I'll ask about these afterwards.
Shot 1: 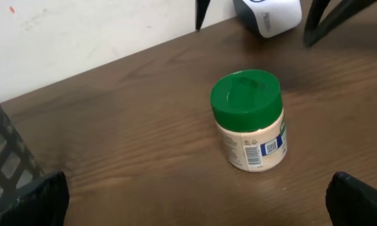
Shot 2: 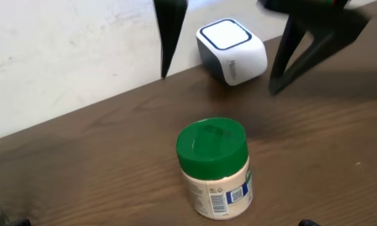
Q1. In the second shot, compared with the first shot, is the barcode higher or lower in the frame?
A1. Lower.

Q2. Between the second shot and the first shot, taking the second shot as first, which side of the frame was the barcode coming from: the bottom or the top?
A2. The bottom.

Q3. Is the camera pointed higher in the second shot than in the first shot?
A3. Yes.

